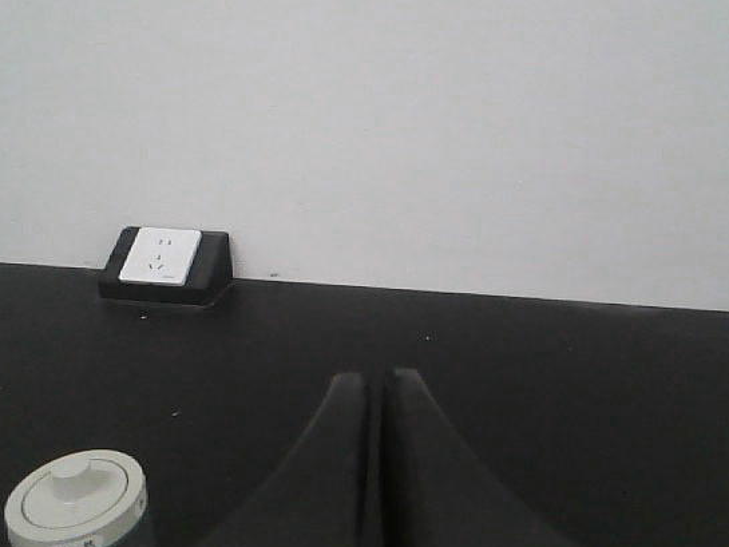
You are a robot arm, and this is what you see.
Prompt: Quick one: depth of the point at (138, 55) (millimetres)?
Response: About 809 mm

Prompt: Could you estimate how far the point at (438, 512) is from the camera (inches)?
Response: About 3 in

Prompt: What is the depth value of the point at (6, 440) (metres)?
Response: About 0.61 m

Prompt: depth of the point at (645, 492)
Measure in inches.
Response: About 21 in

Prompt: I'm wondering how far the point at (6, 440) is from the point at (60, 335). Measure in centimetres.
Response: About 20 cm

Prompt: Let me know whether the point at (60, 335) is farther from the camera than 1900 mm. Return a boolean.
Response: False

